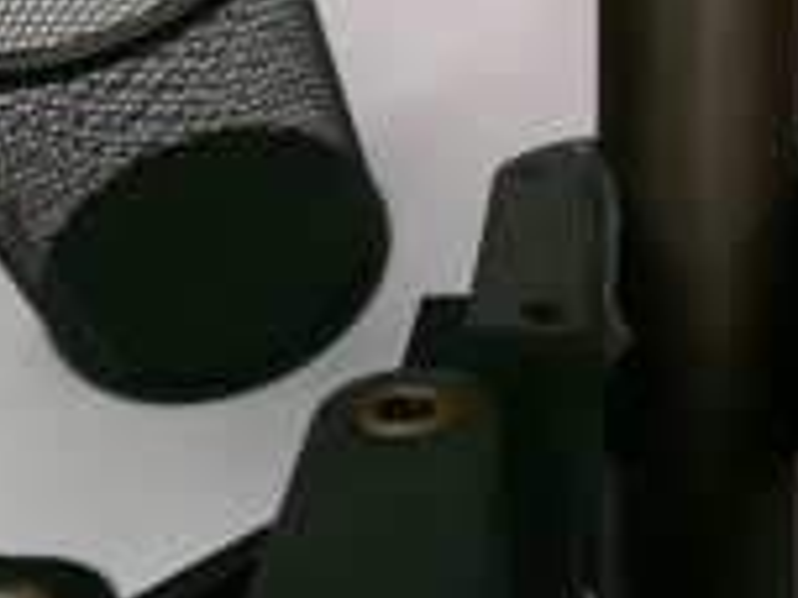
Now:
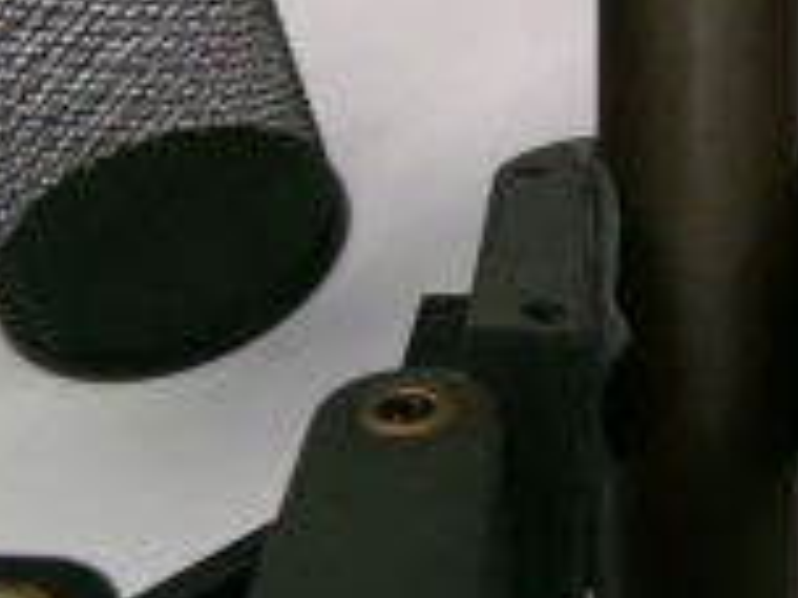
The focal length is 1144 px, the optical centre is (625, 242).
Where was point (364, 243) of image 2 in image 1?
[406, 261]
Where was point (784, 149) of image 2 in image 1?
on the gripper
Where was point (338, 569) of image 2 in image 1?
on the gripper
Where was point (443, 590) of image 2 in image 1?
on the gripper
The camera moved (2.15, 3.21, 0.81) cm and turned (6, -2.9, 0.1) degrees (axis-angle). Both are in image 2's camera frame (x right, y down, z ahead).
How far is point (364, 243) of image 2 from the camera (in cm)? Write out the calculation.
Same point in image 1: (406, 261)
Lens distortion: small
With the camera's turn undone = (406, 261) rotated by (-6, 2.9, -0.1) degrees = (464, 381)
Shift in y = 381 - 243 = 138 px
Pixels from centre = 381 - 242 = 139 px
Depth = (focal length * move down - pixels from centre * move ahead) / shift = (1144 * 3.21 - 139 * 0.81) / 138 = (3672.24 - 112.59) / 138 = 3559.65 / 138 = 25.8 cm
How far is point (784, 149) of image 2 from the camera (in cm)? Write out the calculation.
Same point in image 1: it moves with the camera, so can't triangulate
Depth by eye ≈ 9.1 cm
